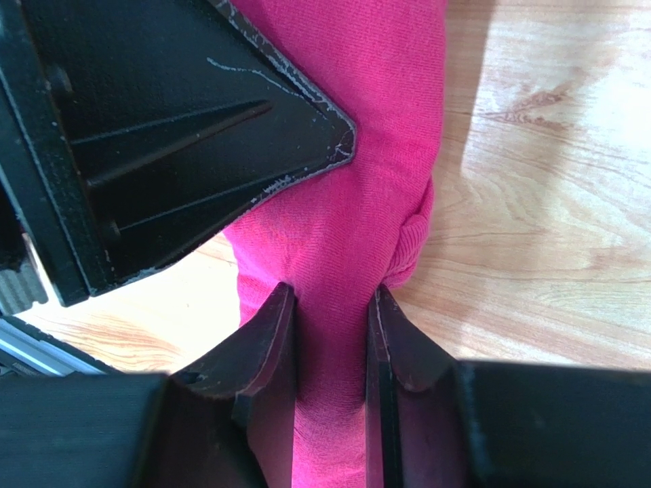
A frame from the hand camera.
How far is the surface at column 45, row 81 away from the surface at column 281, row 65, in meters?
About 0.053 meters.
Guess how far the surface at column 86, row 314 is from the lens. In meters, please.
Its depth is about 0.307 meters.
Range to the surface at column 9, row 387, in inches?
I'd estimate 1.3 inches.
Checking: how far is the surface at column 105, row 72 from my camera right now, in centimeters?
The camera is 8.0 centimeters from the surface at column 105, row 72.
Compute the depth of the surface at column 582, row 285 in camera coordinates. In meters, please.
Somewhere near 0.143 meters.
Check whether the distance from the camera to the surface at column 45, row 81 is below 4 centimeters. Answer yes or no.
no
